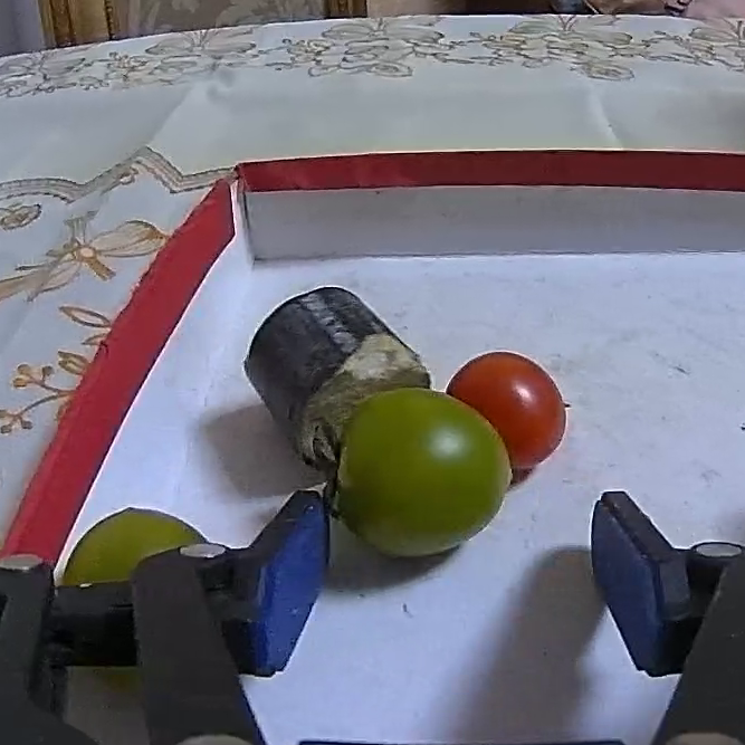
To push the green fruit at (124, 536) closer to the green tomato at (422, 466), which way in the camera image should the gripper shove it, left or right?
right

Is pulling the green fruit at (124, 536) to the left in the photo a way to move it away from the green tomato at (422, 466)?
yes

